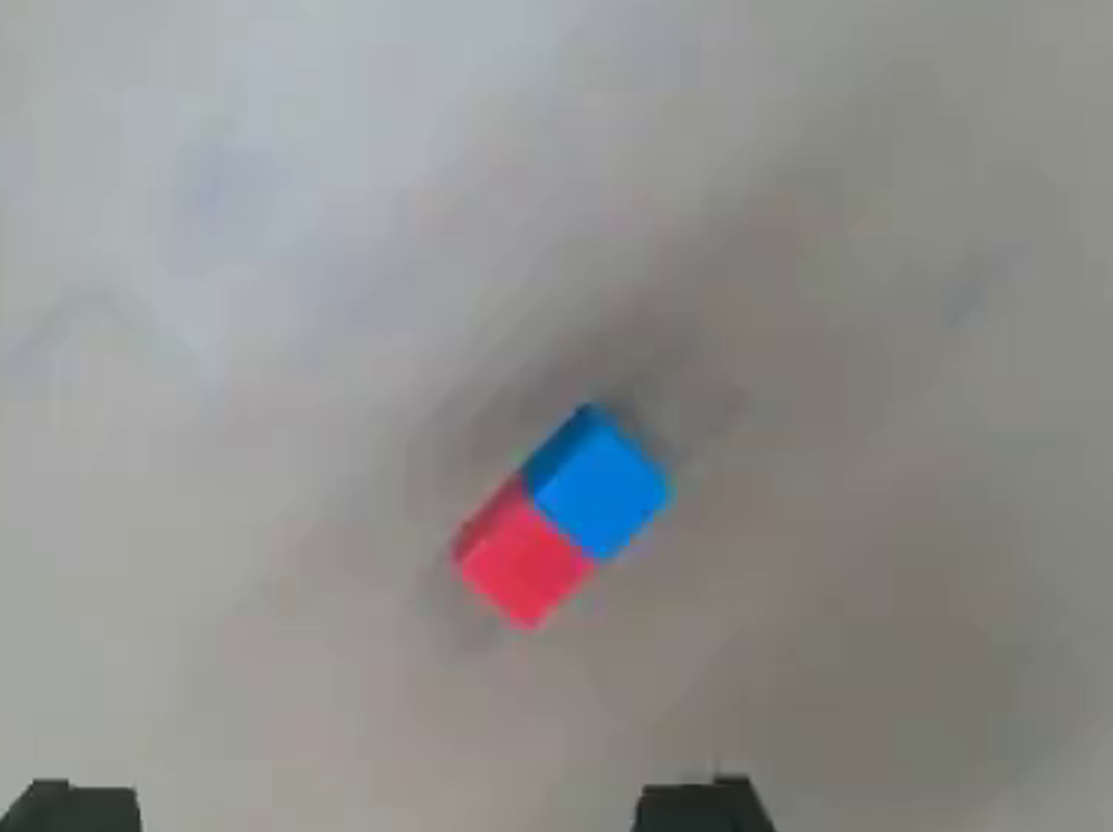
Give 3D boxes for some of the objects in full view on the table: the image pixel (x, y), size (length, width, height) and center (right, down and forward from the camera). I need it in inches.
- blue cube: [589, 478]; [1.5, 1.5, 1.2]; [0.5, 0.8, 15.8] in
- red cube: [508, 550]; [1.5, 1.4, 1.2]; [-0.5, 1.8, 16.0] in

